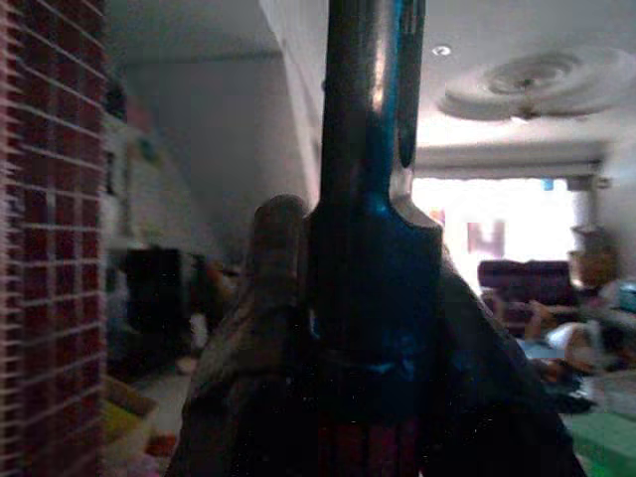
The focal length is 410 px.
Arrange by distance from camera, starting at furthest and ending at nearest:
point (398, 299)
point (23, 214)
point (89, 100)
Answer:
point (89, 100), point (23, 214), point (398, 299)

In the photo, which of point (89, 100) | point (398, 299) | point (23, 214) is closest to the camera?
point (398, 299)

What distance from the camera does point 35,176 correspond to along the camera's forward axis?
1.511ft

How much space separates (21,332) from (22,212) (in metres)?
0.133

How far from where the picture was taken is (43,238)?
0.474 metres

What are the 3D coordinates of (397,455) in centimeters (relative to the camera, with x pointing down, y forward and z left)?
(3.4, 6.3, -1.2)

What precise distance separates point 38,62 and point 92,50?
0.099 m

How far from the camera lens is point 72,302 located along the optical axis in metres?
0.522

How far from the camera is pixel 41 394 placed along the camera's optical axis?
0.478 m

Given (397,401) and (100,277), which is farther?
(100,277)

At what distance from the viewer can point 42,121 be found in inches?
18.32

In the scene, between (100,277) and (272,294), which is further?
(100,277)

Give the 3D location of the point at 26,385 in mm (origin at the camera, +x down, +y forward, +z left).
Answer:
(166, 458, 329)

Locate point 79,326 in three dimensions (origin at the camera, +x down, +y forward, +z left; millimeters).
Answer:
(117, 539, 318)

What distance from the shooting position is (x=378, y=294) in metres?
0.057

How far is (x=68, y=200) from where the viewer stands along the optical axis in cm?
50.8

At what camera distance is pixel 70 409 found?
526 mm

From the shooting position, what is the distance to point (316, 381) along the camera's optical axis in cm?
6.2

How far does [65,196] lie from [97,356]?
9.21 inches

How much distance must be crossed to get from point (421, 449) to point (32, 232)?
52.6 centimetres

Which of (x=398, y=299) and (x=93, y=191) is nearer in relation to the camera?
(x=398, y=299)

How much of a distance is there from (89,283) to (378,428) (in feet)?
1.930

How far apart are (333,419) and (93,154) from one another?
590 mm
